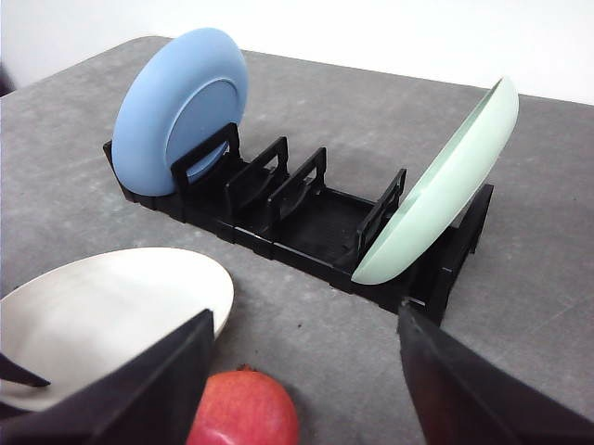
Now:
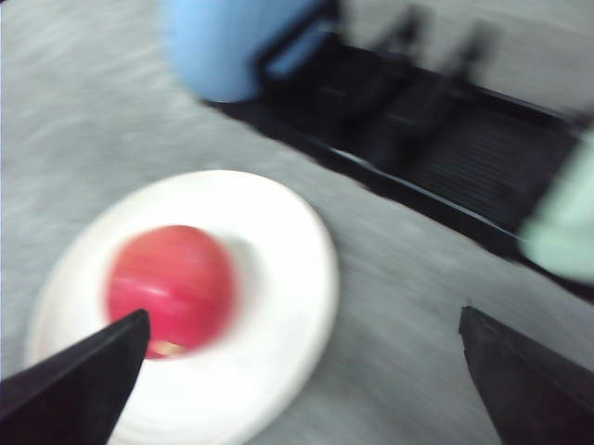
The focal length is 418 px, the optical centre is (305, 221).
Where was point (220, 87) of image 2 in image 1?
[148, 184]
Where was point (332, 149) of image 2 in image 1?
[231, 226]
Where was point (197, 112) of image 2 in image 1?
[126, 205]
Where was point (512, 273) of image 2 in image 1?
[349, 299]
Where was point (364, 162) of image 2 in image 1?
[254, 234]
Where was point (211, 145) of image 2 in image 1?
[137, 228]
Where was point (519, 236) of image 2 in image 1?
[349, 272]
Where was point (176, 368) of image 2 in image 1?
hidden
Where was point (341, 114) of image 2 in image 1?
[237, 202]
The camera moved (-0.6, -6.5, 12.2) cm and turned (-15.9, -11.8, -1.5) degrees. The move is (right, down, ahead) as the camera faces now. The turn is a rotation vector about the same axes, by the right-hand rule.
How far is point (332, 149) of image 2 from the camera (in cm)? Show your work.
Match in image 1: (231, 226)
Lens distortion: small
Corrected for the turn = (231, 226) rotated by (15.9, 11.8, 1.5) degrees = (319, 107)
Shift in y = 107 - 149 = -42 px
Pixels from centre = 107 - 221 = -114 px
Depth = (focal length × move down - pixels from centre × move ahead) / shift = (418 × (-6.5) - (-114) × 12.2) / (-42) = (-2717 - (-1390.8)) / (-42) = -1326.2 / (-42) = 31.6 cm
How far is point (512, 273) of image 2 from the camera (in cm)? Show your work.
Match in image 1: (349, 299)
Lens distortion: small
Corrected for the turn = (349, 299) rotated by (15.9, 11.8, 1.5) degrees = (438, 185)
Shift in y = 185 - 273 = -88 px
Pixels from centre = 185 - 221 = -36 px
Depth = (focal length × move down - pixels from centre × move ahead) / shift = (418 × (-6.5) - (-36) × 12.2) / (-88) = (-2717 - (-439.2)) / (-88) = -2277.8 / (-88) = 25.9 cm
